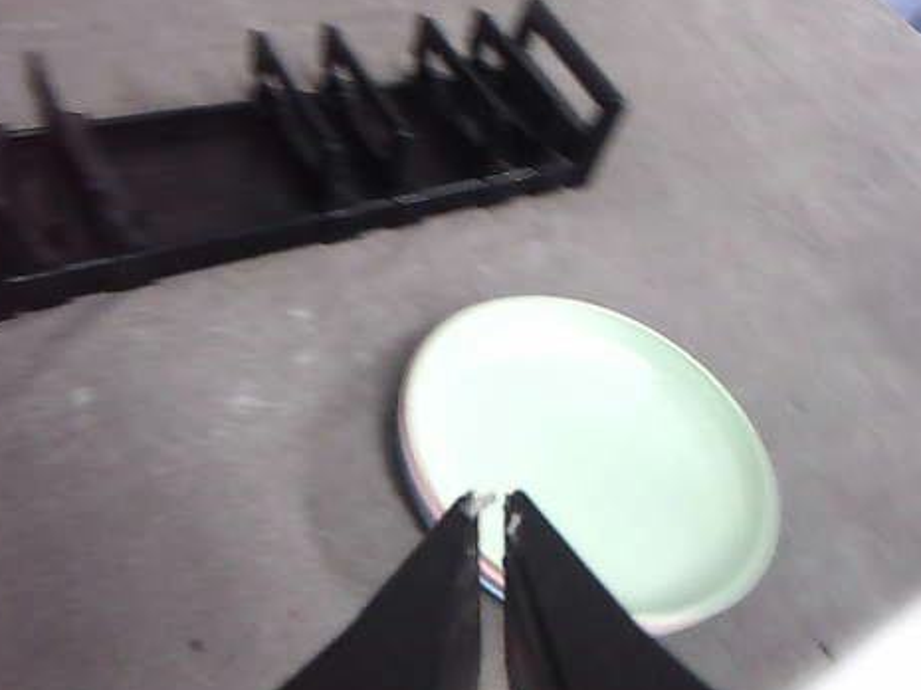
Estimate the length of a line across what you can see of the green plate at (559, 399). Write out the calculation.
Real size ≈ 22.3 cm
Edges: (412, 362), (775, 541)
Size in the image = √((775 - 412)² + (541 - 362)²) = 405 px
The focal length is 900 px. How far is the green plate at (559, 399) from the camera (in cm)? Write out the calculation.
Distance = focal length × real size / size in the image = 900 × 22.3 / 405 = 49.6 cm
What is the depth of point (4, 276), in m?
0.44
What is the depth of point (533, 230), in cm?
62.1
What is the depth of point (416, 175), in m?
0.61
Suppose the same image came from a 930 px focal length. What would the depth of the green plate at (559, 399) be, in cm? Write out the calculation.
Distance = focal length × real size / size in the image = 930 × 22.3 / 405 = 51.2 cm
